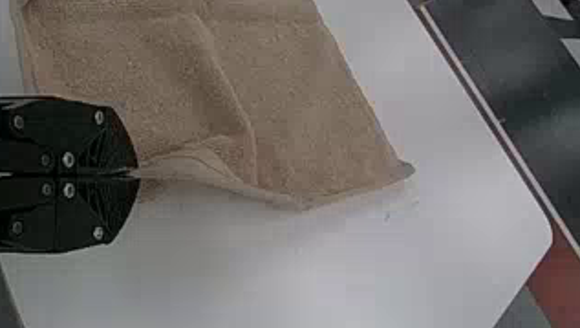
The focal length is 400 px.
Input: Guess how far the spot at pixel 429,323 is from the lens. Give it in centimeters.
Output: 33.5 centimeters
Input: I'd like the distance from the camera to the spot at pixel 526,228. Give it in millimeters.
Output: 514 millimeters
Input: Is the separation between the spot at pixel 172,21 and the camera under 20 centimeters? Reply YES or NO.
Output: NO
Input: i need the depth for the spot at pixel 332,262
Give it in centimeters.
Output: 30.3 centimeters
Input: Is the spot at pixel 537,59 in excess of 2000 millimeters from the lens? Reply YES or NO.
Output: YES
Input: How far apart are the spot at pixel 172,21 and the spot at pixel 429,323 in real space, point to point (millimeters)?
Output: 324 millimeters
